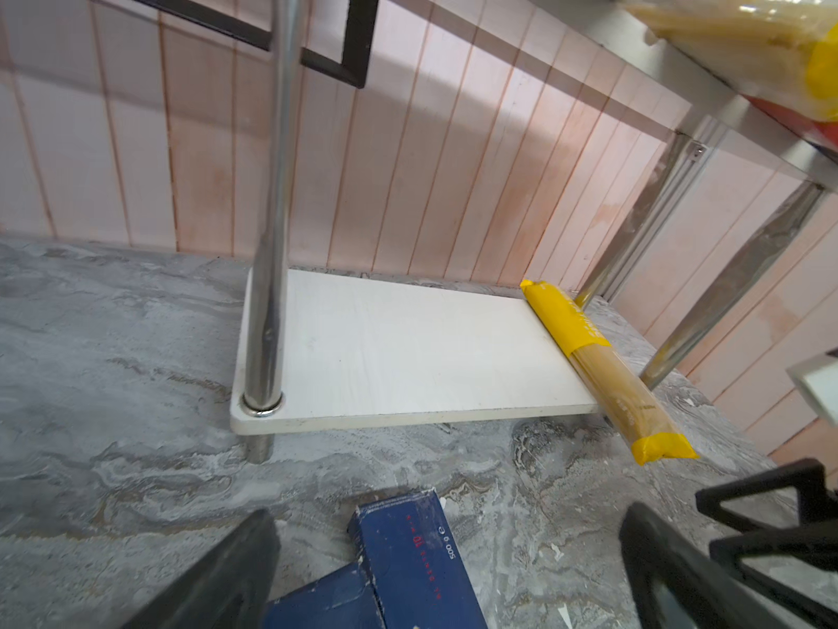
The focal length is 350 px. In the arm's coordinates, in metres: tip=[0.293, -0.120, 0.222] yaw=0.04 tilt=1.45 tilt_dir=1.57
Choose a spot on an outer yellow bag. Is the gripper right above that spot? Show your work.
Outer yellow bag: at (627, 400)
Going straight down, the gripper lands: below the image
Gap right in the image ≈ 0.260 m
Gap up in the image ≈ 0.234 m
Image right, in the arm's axes = (cos(yaw), sin(yaw)) = (cos(0.04), sin(0.04)) = (0.999, 0.040)
Image up, in the arm's axes = (-sin(yaw), cos(yaw)) = (-0.040, 0.999)
Move = gap right × image right + gap up × image up = 0.260 × (0.999, 0.040) + 0.234 × (-0.040, 0.999) = (0.250, 0.244) m
Goal = tip + move = (0.293, -0.120) + (0.250, 0.244) = (0.543, 0.124) m
Length of the move = √(0.250² + 0.244²) = 0.349 m
Lined up (within 0.02 m)? 0.349 ≥ 0.02, so no
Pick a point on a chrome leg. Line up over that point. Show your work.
Chrome leg: at (767, 243)
Going straight down, the gripper lands: below the image
Gap right in the image ≈ 0.328 m
Gap up in the image ≈ 0.287 m
Image right, in the arm's axes = (cos(yaw), sin(yaw)) = (cos(0.04), sin(0.04)) = (0.999, 0.040)
Image up, in the arm's axes = (-sin(yaw), cos(yaw)) = (-0.040, 0.999)
Move = gap right × image right + gap up × image up = 0.328 × (0.999, 0.040) + 0.287 × (-0.040, 0.999) = (0.316, 0.300) m
Goal = tip + move = (0.293, -0.120) + (0.316, 0.300) = (0.609, 0.180) m
Length of the move = √(0.316² + 0.300²) = 0.436 m
Lined up already (within 0.02 m)? 0.436 ≥ 0.02, so no
